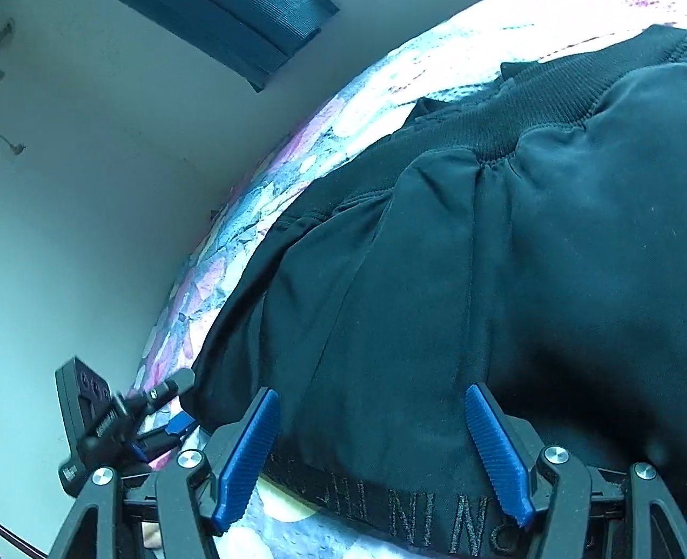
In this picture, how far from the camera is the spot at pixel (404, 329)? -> I'd say 13.4 cm.
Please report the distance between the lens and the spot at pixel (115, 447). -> It's about 22.0 cm away.
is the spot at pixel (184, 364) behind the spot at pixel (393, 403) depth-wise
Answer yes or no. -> yes
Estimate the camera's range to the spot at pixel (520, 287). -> I'd estimate 10.3 cm.
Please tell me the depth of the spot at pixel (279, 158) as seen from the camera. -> 65.3 cm.
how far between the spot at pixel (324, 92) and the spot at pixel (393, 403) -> I'd say 83.4 cm.
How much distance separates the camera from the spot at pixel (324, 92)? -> Estimated at 76.5 cm.
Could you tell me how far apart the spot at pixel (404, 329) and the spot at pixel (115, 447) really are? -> I'd say 27.3 cm.
